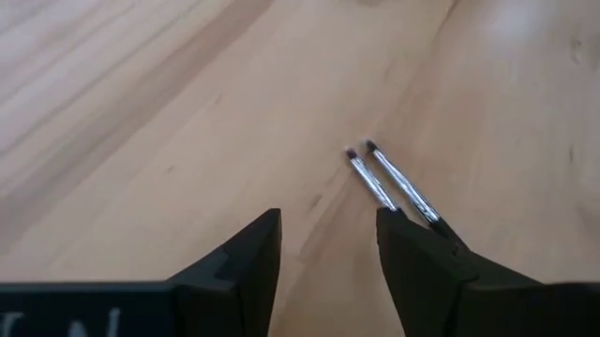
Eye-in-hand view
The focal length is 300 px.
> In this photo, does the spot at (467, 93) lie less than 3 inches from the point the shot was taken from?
nope
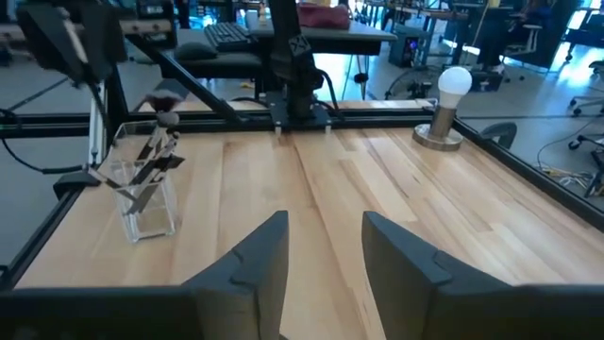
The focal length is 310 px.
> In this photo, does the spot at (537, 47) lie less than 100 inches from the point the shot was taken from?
nope
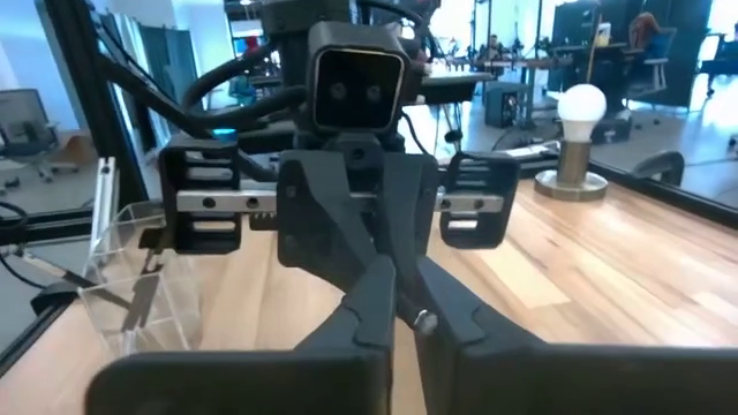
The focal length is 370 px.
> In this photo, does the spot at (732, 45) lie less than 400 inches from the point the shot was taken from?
yep
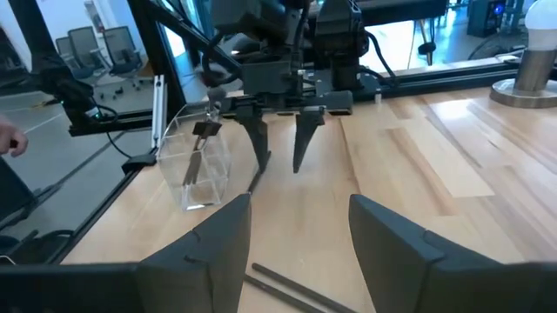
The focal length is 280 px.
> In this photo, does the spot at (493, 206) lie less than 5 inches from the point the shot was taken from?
nope
